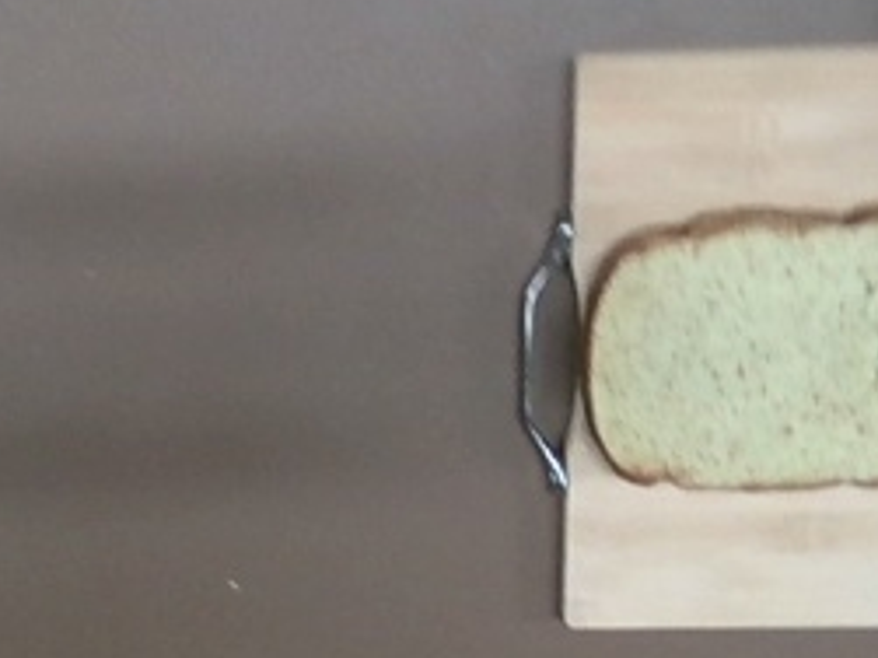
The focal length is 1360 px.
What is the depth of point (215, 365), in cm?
55.4
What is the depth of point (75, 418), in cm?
56.3
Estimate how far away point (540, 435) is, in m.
0.555
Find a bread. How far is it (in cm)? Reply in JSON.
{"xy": [767, 348], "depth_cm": 51.6}
